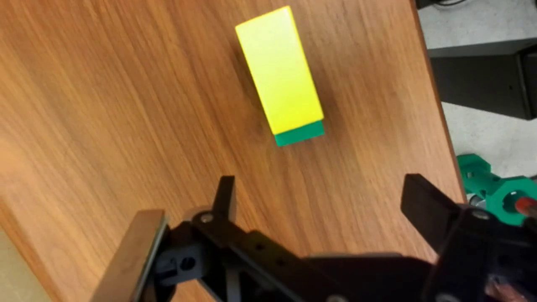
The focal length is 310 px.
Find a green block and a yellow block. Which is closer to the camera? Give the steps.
Green block: at (312, 130), depth ≈ 18.2 cm
Yellow block: at (267, 34), depth ≈ 15.3 cm
Compare the depths: 15.3 < 18.2
Answer: yellow block
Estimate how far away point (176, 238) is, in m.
0.110
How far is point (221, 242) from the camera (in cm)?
9.5
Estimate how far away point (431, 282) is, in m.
0.075
